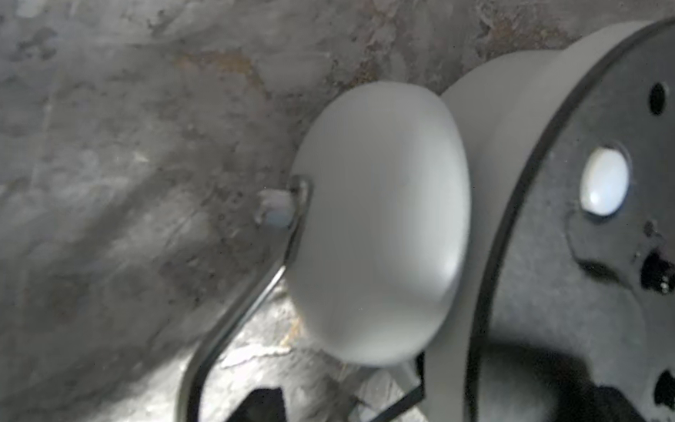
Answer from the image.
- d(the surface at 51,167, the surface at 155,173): 16 mm.
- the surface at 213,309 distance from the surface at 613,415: 79 mm.
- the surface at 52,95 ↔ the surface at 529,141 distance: 81 mm.
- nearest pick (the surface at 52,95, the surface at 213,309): The surface at 52,95.
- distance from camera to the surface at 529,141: 83 mm.
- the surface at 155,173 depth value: 106 mm.
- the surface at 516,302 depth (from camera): 84 mm.
